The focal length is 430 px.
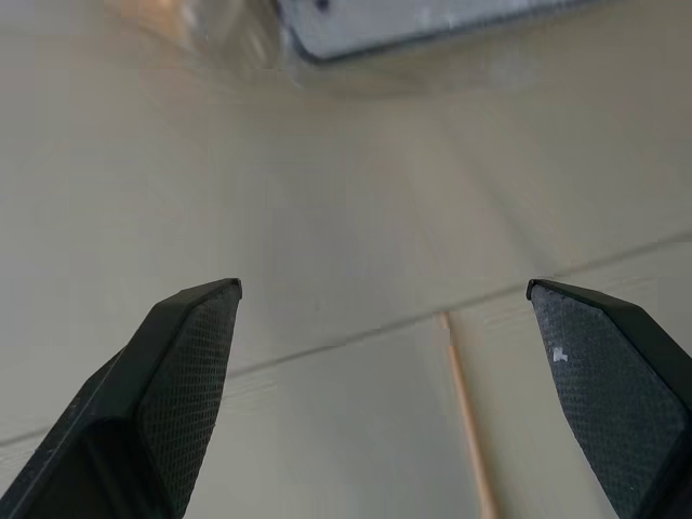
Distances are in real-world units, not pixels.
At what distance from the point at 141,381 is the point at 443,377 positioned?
0.183 metres

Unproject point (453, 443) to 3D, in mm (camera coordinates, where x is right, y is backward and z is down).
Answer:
(54, -210, 89)

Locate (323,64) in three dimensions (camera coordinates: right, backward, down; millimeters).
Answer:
(-12, -262, -123)

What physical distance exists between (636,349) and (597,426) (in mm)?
19

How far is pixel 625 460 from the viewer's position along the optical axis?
68 mm

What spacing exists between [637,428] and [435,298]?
0.168 meters

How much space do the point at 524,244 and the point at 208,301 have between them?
0.212 meters

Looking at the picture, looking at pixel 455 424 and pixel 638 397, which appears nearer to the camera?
pixel 638 397

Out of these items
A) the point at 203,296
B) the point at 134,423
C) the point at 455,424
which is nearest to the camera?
the point at 134,423

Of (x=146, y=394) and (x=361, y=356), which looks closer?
(x=146, y=394)

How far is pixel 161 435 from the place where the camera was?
0.063 meters

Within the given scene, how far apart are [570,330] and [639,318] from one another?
15 mm

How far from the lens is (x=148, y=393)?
61 millimetres

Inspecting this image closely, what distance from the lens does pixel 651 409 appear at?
0.205 ft

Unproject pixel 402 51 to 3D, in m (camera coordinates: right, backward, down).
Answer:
(0.038, -0.275, -0.138)

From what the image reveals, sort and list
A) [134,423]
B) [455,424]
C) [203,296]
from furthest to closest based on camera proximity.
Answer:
1. [455,424]
2. [203,296]
3. [134,423]

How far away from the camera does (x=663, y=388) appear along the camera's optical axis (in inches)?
2.38

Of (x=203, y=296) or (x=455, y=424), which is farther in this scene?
(x=455, y=424)

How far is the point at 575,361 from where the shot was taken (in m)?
0.084

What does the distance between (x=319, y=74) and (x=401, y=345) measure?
6.74 inches

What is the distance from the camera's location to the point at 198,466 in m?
0.077

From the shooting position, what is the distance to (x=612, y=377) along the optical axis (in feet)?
0.235

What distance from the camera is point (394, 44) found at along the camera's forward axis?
10.18 inches
